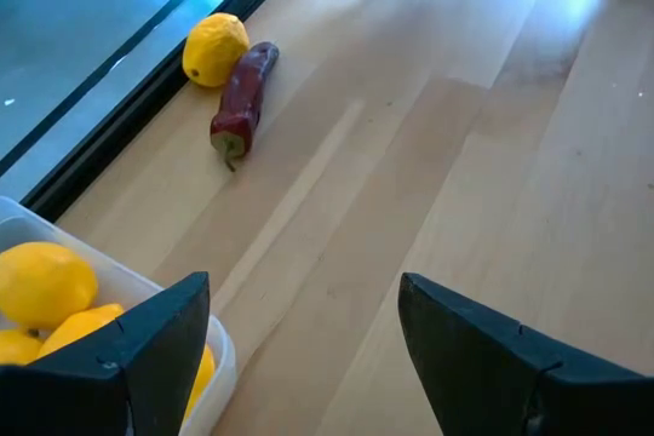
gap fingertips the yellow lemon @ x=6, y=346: 7.5 inches.
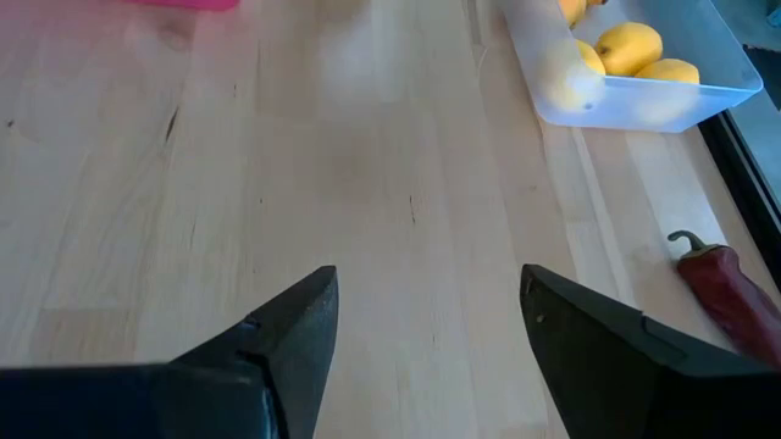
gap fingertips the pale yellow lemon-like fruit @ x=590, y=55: 12.0 inches.
